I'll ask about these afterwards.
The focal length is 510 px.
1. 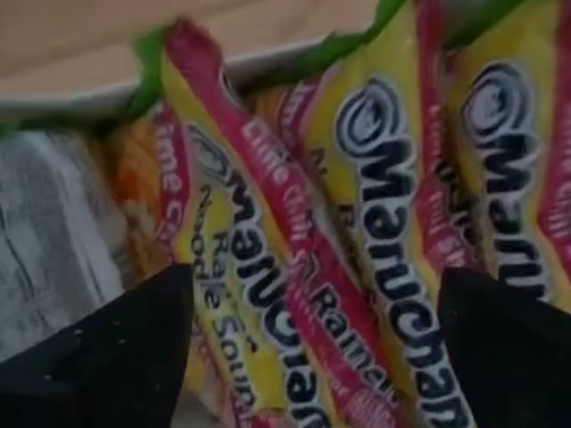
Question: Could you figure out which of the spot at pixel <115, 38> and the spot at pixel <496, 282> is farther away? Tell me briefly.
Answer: The spot at pixel <115, 38>, it's more distant.

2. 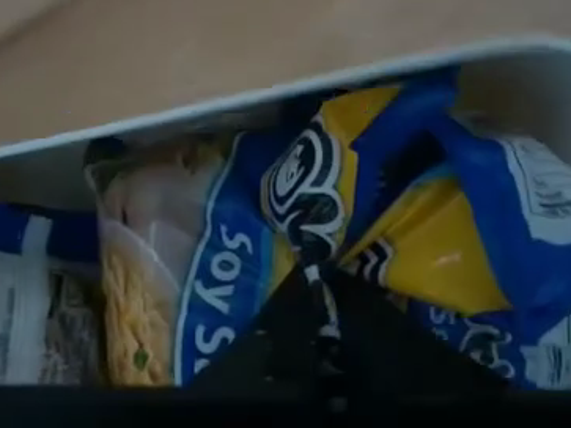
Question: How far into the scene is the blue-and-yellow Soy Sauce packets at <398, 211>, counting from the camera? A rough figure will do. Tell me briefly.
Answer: Around 0.11 m.

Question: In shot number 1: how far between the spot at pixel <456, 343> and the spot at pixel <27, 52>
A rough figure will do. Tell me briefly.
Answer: The distance is about 0.21 m.

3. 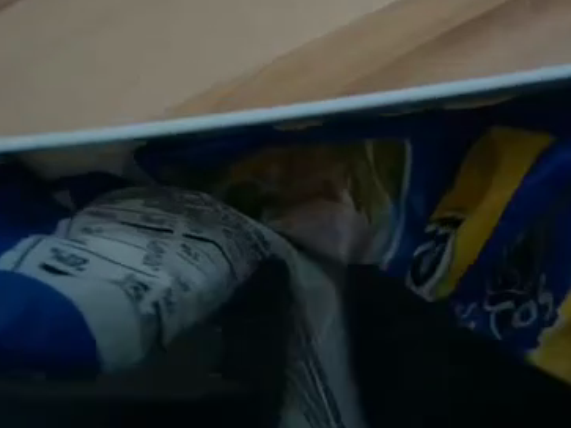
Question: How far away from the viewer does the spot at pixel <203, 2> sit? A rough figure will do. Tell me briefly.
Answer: Its depth is about 0.13 m.

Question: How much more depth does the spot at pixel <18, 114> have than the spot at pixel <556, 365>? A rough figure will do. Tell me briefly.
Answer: I'd say 0.04 m.

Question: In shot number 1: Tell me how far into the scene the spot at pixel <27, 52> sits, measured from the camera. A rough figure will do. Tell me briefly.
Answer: I'd estimate 0.21 m.

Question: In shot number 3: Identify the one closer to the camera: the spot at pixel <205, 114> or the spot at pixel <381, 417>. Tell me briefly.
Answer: The spot at pixel <381, 417> is the nearer one.

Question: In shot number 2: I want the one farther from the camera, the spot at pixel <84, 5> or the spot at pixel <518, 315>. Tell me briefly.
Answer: Looks like the spot at pixel <84, 5>.

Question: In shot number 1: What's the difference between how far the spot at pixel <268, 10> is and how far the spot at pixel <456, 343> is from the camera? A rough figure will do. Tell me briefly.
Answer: My estimate is 0.11 m.

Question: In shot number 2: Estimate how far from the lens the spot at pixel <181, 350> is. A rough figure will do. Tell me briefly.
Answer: Roughly 0.11 m from the viewpoint.

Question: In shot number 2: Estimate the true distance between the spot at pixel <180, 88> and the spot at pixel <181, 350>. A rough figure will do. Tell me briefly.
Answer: Just about 0.09 m.

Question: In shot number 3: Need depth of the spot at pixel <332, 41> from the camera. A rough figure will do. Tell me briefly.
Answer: Close to 0.14 m.

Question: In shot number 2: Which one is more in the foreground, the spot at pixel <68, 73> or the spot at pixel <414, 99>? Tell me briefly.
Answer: Going with the spot at pixel <414, 99>.

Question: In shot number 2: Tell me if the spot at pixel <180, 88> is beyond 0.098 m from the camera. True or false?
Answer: true

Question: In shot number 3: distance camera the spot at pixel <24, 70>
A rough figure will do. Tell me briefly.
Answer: I'd estimate 0.13 m.

